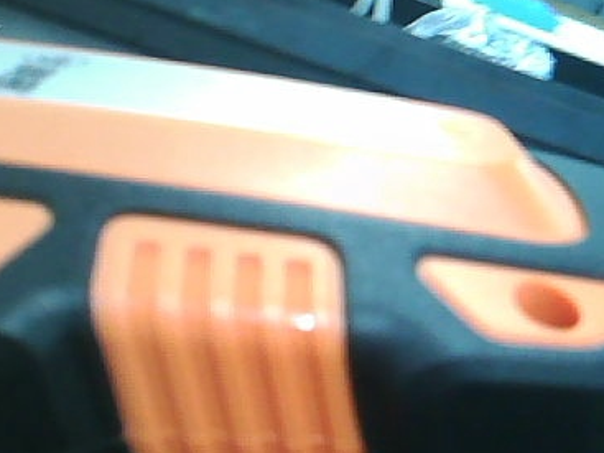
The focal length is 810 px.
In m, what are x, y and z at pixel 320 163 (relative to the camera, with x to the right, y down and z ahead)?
(0.002, -0.006, 0.078)

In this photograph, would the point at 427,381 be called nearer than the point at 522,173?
Yes

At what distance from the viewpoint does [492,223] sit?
72mm

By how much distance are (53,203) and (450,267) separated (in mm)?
33

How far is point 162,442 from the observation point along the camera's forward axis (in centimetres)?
6.7

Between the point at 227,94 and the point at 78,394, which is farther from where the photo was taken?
the point at 227,94

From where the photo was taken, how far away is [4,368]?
2.43 inches

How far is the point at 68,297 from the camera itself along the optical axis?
63 millimetres

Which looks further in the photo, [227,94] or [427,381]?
[227,94]

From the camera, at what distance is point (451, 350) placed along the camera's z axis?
0.198 ft

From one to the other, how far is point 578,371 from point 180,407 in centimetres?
3.1

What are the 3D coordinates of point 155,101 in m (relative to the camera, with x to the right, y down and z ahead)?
(-0.015, -0.013, 0.087)

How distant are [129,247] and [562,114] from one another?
714mm

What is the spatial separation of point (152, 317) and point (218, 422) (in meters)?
0.011

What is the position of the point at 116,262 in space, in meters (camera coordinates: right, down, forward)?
(-0.014, 0.003, 0.065)

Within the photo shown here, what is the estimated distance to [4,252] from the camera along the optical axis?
0.065m

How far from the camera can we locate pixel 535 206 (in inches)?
2.97

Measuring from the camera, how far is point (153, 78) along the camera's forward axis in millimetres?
95

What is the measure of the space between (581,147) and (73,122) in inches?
28.23

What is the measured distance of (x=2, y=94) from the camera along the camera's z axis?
0.084 meters

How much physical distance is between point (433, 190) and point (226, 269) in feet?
0.073
